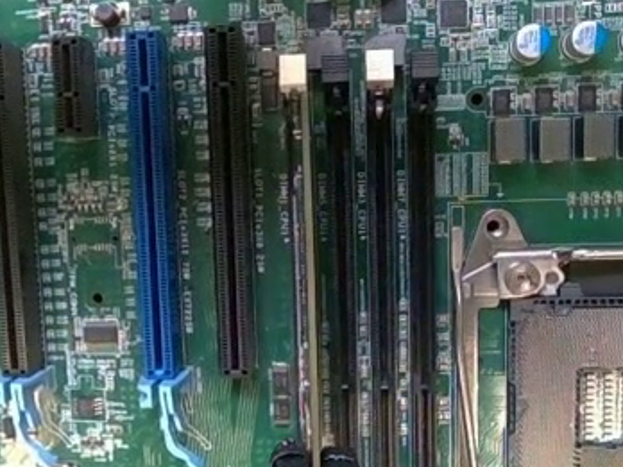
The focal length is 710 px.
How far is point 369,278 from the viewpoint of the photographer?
185mm

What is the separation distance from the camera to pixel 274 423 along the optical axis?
0.191 m

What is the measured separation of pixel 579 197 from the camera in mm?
182

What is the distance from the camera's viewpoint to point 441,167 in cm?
18.4

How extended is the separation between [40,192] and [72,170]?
11 millimetres

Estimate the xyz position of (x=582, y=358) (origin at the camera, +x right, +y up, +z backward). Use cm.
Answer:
(6.9, -3.2, -18.4)

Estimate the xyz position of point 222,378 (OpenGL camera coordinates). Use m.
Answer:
(-0.023, -0.038, -0.182)

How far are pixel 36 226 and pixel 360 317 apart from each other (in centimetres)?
9.2

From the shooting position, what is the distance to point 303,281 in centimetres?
18.5

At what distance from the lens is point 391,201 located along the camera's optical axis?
0.597ft

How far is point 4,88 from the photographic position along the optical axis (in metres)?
0.179

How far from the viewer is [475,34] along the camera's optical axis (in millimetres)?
181

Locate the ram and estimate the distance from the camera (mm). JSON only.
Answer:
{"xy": [307, 269], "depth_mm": 184}

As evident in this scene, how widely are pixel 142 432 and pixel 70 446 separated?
22 millimetres

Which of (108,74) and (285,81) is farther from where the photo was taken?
(108,74)

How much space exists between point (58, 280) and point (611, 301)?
146mm

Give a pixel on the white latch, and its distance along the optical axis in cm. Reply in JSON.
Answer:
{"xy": [296, 70], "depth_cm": 16.6}

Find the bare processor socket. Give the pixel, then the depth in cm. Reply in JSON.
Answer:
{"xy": [611, 403], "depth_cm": 18.5}
